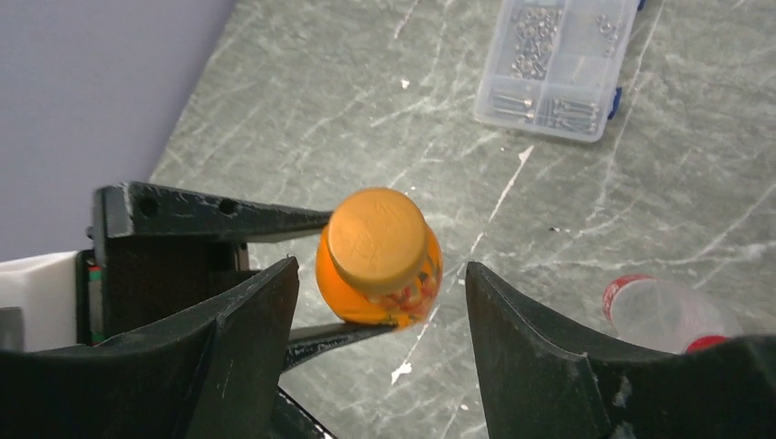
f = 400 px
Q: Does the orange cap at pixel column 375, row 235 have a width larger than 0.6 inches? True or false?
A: True.
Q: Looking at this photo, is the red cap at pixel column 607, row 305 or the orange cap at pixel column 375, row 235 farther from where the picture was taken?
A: The red cap.
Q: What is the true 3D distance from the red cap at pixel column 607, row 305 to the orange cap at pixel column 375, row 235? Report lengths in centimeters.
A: 28.9 centimeters.
